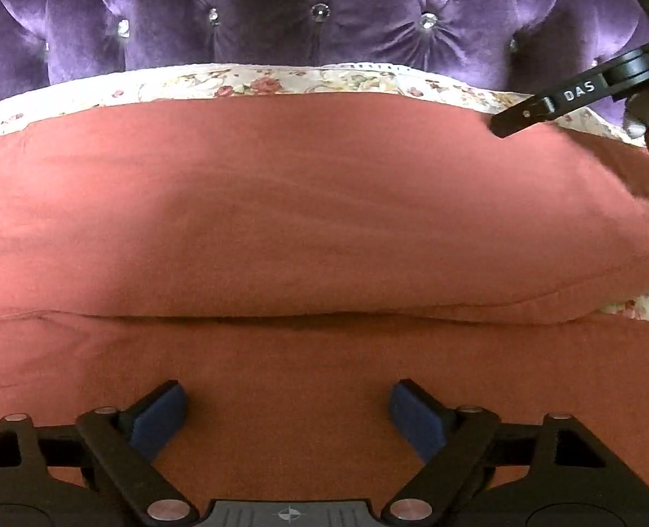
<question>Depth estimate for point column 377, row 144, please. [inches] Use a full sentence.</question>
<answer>In this image, the depth of point column 377, row 144 is roughly 10.1 inches.</answer>
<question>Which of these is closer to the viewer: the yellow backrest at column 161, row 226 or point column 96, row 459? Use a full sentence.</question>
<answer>I can't answer that: there isn't a yellow backrest in the photo.</answer>
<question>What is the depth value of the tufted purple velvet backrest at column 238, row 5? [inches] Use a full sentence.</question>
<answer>The distance between the lens and the tufted purple velvet backrest at column 238, row 5 is 12.6 inches.</answer>
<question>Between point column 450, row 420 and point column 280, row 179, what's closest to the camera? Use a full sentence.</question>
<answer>In the depth comparison of point column 450, row 420 and point column 280, row 179, the closer one is point column 450, row 420.</answer>
